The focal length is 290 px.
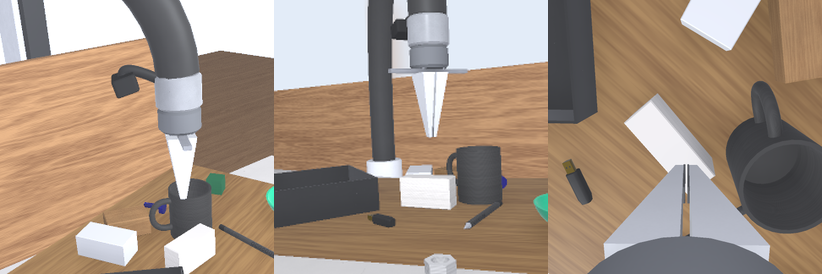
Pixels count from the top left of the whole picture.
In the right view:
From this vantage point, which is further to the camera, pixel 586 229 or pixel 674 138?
pixel 586 229

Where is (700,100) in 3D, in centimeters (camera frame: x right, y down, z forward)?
(1.5, -3.4, 26.6)

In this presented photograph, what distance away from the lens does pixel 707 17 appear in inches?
8.41

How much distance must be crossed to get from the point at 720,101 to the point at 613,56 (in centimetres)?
10.4

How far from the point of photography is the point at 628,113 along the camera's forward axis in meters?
0.27

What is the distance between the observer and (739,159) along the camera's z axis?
8.44 inches

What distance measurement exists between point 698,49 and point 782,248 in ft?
0.72

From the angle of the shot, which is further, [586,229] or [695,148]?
[586,229]

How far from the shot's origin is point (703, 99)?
266mm

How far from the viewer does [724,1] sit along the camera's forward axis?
0.691 ft

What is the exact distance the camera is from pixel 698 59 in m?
0.26

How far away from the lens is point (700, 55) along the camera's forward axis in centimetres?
25.6

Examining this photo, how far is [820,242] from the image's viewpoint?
302mm

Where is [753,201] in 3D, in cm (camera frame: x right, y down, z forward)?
(5.6, 5.2, 23.8)

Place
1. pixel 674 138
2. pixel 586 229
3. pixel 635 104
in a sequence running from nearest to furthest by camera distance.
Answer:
pixel 674 138 < pixel 635 104 < pixel 586 229

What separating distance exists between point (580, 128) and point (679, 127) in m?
0.10

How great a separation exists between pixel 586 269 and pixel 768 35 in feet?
1.00
